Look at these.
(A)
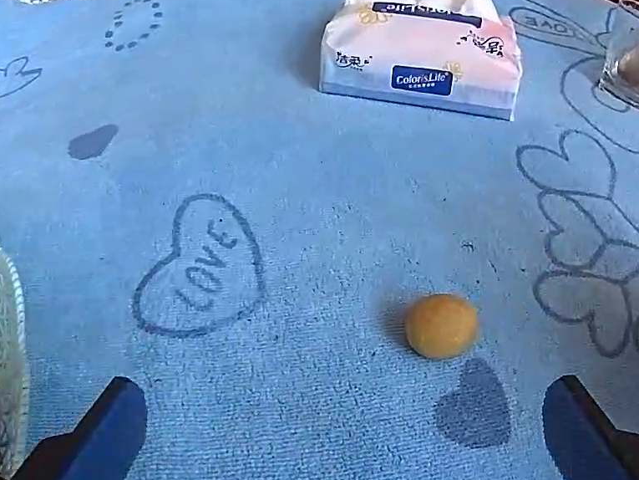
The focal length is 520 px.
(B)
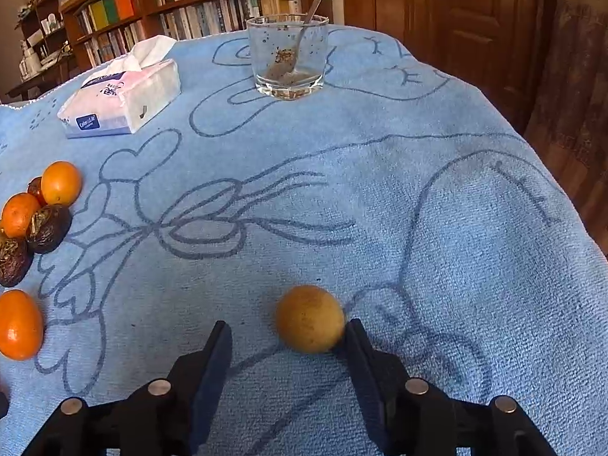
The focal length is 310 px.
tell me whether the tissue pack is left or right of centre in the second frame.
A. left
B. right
A.
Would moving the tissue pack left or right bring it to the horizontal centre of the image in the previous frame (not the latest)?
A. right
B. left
B.
